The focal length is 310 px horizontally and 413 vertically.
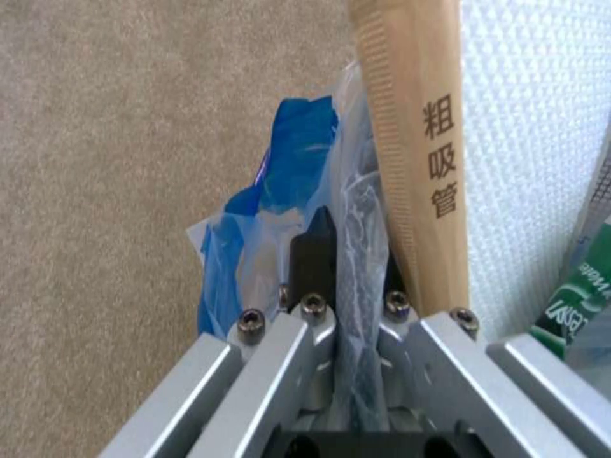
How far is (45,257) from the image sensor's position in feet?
1.108

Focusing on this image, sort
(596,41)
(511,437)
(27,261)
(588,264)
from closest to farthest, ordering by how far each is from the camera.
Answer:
(511,437) → (596,41) → (588,264) → (27,261)

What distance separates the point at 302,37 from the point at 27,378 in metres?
0.518

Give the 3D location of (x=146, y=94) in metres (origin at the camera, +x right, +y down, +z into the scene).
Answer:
(-0.223, -0.146, 0.436)

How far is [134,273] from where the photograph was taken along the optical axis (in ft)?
1.160

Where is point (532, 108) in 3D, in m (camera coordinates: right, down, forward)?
(0.083, -0.034, 0.112)

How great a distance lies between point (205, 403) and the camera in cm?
7.3

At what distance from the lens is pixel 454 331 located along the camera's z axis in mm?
81

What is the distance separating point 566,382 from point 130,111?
48.4 centimetres

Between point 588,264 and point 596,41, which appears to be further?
point 588,264

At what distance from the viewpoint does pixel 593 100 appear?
0.120m

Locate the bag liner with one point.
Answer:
(357,254)

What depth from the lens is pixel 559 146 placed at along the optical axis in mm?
122

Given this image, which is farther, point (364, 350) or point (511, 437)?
point (364, 350)

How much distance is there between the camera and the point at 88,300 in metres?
0.333

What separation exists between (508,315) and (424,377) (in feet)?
0.278

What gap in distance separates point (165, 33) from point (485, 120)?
509 millimetres

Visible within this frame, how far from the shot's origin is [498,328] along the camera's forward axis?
0.143m
